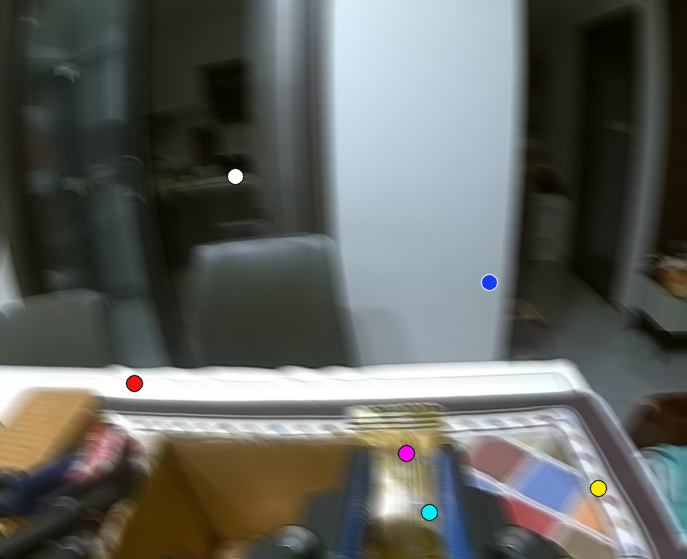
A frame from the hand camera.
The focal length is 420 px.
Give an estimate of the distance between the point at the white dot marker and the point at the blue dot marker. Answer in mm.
~2585 millimeters.
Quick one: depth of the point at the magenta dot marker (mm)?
~112 millimeters.
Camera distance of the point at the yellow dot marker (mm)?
~361 millimeters.
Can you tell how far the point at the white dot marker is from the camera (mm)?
~3363 millimeters.
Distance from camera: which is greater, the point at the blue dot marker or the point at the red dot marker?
The point at the blue dot marker.
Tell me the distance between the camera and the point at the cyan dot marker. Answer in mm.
~96 millimeters.
